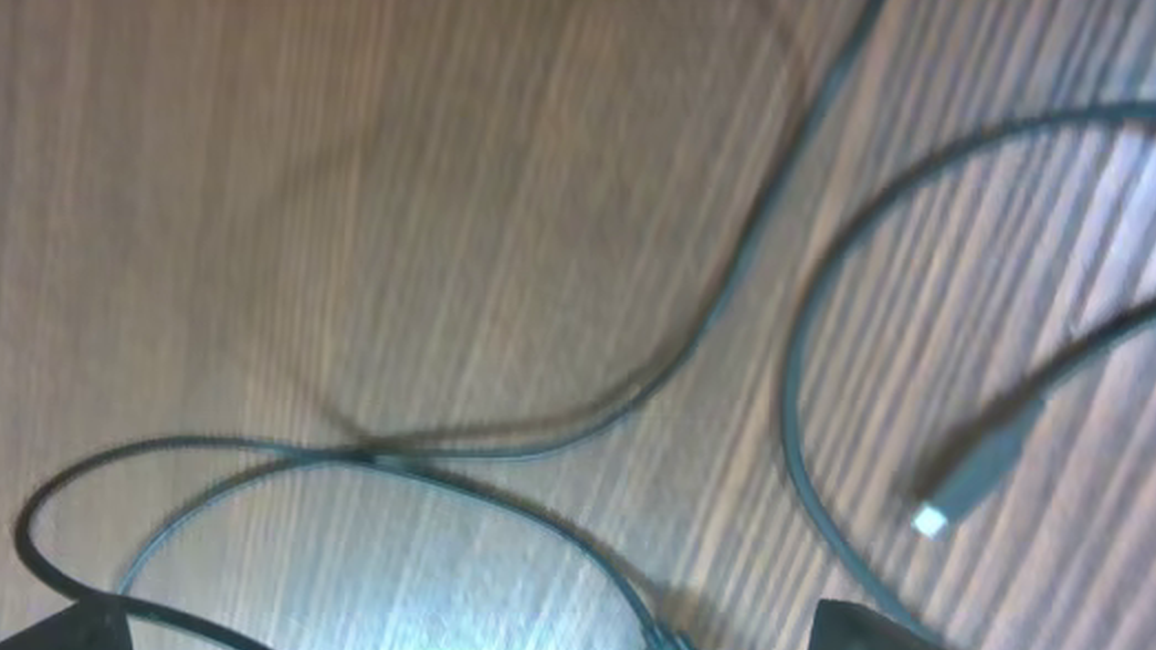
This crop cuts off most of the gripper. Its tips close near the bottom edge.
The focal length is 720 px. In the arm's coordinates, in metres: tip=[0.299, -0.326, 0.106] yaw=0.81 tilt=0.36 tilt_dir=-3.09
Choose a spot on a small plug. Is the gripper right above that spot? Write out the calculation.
Small plug: pixel (975, 465)
Going straight down, the gripper lands at: (587, 424)
Gap right in the picture ≈ 0.096 m
Gap up in the picture ≈ -0.002 m
Picture right, in the arm's axes = (cos(yaw), sin(yaw)) = (cos(0.81), sin(0.81)) = (0.689, 0.724)
Picture up, in the arm's axes = (-sin(yaw), cos(yaw)) = (-0.724, 0.689)
Move = gap right * picture right + gap up * picture up = 0.096 * (0.689, 0.724) + (-0.002) * (-0.724, 0.689) = (0.068, 0.068) m
Goal = tip + move = (0.299, -0.326) + (0.068, 0.068) = (0.367, -0.258) m
Length of the move = sqrt(0.068^2 + 0.068^2) = 0.096 m
Lined up (within 0.02 m)? 0.096 >= 0.02, so no
